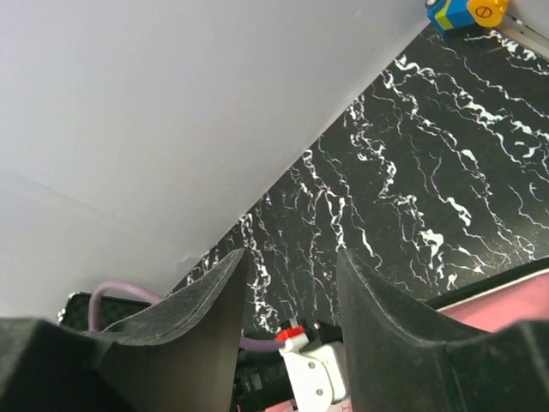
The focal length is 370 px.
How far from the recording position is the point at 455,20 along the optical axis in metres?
0.57

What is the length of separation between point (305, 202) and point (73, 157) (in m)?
0.45

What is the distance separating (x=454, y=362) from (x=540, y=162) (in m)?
0.49

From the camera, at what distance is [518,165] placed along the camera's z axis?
44.8cm

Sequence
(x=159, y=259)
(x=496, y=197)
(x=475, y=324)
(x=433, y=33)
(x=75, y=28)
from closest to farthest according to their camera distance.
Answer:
(x=475, y=324) < (x=496, y=197) < (x=75, y=28) < (x=433, y=33) < (x=159, y=259)

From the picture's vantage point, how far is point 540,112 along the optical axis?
44.9 cm

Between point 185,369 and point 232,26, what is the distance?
2.073 ft

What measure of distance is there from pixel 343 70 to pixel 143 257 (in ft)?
2.09

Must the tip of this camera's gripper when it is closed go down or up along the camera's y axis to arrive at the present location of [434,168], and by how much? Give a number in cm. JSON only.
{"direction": "up", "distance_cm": 7.7}

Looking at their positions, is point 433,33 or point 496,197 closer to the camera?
point 496,197

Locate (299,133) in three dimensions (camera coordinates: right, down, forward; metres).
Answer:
(0.054, -0.151, 0.774)

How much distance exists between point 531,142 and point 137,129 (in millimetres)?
633

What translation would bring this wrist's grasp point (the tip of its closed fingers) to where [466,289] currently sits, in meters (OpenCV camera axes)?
(0.203, 0.070, 0.243)

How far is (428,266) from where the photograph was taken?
19.29 inches

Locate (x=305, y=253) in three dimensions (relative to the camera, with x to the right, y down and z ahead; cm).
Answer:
(5.8, 8.8, 68.1)

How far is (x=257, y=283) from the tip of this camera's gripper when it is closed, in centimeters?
62.2

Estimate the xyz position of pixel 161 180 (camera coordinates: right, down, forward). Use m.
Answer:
(-0.234, -0.052, 0.787)

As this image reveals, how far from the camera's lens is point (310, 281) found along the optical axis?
0.65 metres

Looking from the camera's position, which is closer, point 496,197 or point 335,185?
point 496,197

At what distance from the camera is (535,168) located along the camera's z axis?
1.410ft

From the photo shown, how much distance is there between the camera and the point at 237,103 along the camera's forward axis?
0.70 metres

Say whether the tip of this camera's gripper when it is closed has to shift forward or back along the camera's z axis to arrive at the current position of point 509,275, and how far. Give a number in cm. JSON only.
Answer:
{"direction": "forward", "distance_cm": 20.4}

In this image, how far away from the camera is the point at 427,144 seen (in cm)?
56.4

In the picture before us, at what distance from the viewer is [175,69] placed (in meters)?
0.64

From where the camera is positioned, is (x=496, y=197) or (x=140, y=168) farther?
(x=140, y=168)

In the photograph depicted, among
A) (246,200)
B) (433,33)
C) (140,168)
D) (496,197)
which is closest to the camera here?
(496,197)

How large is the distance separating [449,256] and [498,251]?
2.38 inches
